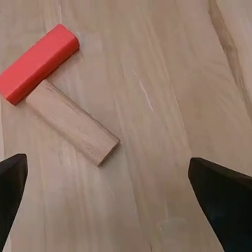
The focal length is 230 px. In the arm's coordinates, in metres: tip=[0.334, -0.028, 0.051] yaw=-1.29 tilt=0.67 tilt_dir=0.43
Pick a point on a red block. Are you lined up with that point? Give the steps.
Red block: at (36, 63)
Spot straight below the gripper: (117, 179)
Error right in the picture ≈ -0.064 m
Error up in the picture ≈ 0.093 m
Picture right, in the arm's axes = (cos(yaw), sin(yaw)) = (cos(-1.29), sin(-1.29)) = (0.277, -0.961)
Picture up, in the arm's axes = (-sin(yaw), cos(yaw)) = (0.961, 0.277)
Move = error right × picture right + error up × picture up = -0.064 × (0.277, -0.961) + 0.093 × (0.961, 0.277) = (0.072, 0.087) m
New position = tip + move = (0.334, -0.028) + (0.072, 0.087) = (0.406, 0.059) m
Distance to move = √(0.072² + 0.087²) = 0.113 m
Lined up (within 0.02 m)? 0.113 ≥ 0.02, so no
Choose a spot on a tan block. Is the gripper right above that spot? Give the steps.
Tan block: at (71, 122)
Spot straight below the gripper: (117, 179)
Error right in the picture ≈ -0.033 m
Error up in the picture ≈ 0.043 m
Picture right, in the arm's axes = (cos(yaw), sin(yaw)) = (cos(-1.29), sin(-1.29)) = (0.277, -0.961)
Picture up, in the arm's axes = (-sin(yaw), cos(yaw)) = (0.961, 0.277)
Move = error right × picture right + error up × picture up = -0.033 × (0.277, -0.961) + 0.043 × (0.961, 0.277) = (0.032, 0.044) m
New position = tip + move = (0.334, -0.028) + (0.032, 0.044) = (0.366, 0.016) m
Distance to move = √(0.032² + 0.044²) = 0.054 m
Lined up (within 0.02 m)? 0.054 ≥ 0.02, so no
